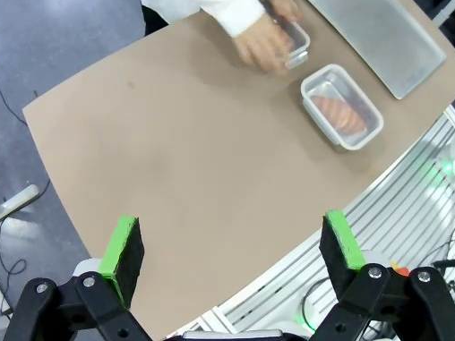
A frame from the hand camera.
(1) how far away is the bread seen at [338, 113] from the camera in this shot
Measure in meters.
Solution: ~0.711m
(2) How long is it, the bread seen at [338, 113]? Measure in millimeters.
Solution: ~119mm
